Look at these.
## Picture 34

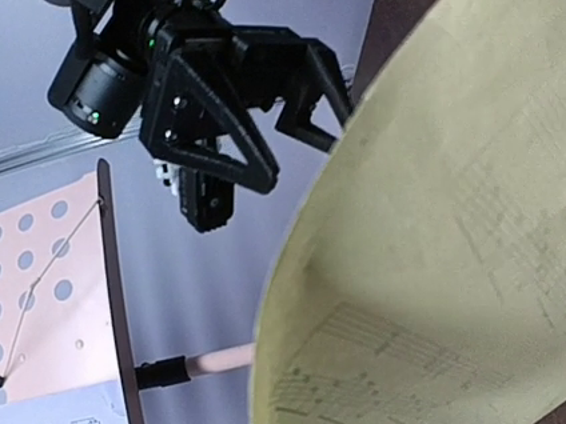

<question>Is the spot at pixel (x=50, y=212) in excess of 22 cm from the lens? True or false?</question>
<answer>True.</answer>
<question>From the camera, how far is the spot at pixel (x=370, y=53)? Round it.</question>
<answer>79 cm.</answer>
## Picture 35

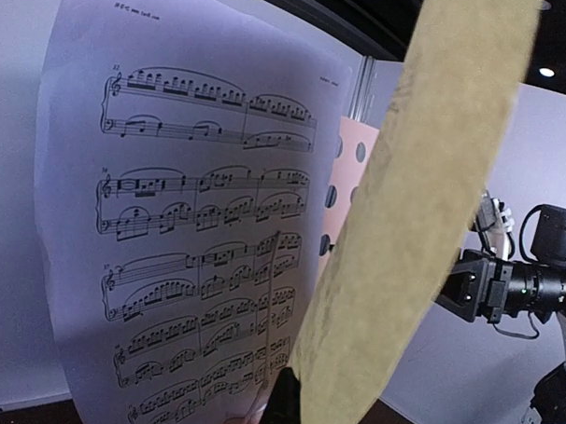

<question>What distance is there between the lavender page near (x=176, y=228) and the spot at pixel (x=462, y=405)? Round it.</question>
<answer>90 cm.</answer>
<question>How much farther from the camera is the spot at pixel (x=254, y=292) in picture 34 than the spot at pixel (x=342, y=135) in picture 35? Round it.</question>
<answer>56 cm.</answer>
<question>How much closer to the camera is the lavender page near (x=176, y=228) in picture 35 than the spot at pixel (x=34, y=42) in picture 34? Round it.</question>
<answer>50 cm.</answer>
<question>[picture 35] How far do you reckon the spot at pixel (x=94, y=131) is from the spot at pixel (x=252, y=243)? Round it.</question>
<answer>12 cm.</answer>
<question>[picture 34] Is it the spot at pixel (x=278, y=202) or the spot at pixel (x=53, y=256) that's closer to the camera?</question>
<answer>The spot at pixel (x=53, y=256).</answer>
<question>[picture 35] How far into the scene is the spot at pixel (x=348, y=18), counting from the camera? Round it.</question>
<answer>254 cm.</answer>
